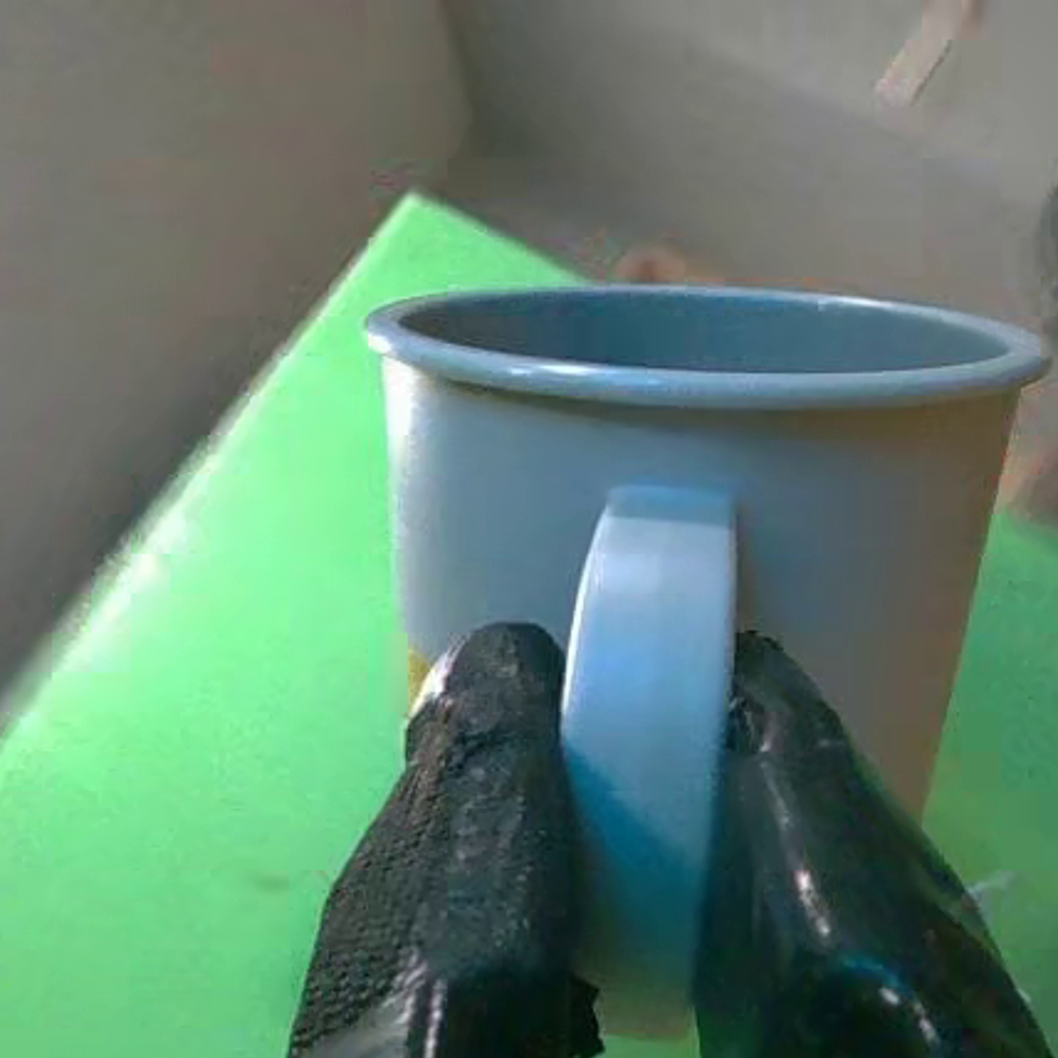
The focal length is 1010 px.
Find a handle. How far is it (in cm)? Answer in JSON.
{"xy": [651, 661], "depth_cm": 7.5}
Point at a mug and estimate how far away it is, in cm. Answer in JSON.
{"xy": [643, 470], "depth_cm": 9.5}
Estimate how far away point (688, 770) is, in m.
0.072
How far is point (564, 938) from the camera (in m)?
0.060
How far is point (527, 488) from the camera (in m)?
0.102
